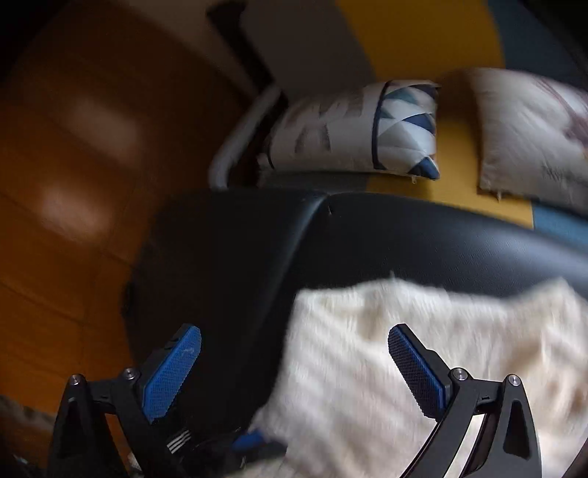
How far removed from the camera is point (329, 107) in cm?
52.4

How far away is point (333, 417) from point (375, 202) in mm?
231

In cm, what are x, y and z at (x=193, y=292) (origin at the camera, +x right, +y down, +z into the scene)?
(-18.5, 6.6, 40.9)

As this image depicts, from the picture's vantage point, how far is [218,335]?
317mm

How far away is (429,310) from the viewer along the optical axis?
16.7 centimetres

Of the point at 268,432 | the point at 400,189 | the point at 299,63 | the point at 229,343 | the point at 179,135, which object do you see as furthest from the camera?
the point at 179,135

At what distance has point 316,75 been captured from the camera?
565mm

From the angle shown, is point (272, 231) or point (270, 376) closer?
point (270, 376)

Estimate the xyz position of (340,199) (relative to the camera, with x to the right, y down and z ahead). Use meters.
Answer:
(0.064, -0.074, 0.278)

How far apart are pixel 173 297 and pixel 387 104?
661 millimetres

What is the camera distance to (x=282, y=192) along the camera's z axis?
0.358 metres

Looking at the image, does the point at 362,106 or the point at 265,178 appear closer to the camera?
the point at 362,106

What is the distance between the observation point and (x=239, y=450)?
144 millimetres

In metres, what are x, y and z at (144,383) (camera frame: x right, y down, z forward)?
(-0.052, 0.045, 0.060)

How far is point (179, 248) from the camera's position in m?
0.542

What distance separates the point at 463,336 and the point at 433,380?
0.116 meters

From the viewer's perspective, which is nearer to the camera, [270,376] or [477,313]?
[477,313]

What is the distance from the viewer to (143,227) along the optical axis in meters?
0.931

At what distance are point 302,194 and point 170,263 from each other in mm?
415

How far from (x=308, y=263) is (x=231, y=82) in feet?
4.680

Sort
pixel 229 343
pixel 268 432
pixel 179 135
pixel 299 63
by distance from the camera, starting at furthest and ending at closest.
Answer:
pixel 179 135, pixel 299 63, pixel 229 343, pixel 268 432

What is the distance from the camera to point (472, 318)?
139 millimetres

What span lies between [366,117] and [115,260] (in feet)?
3.656
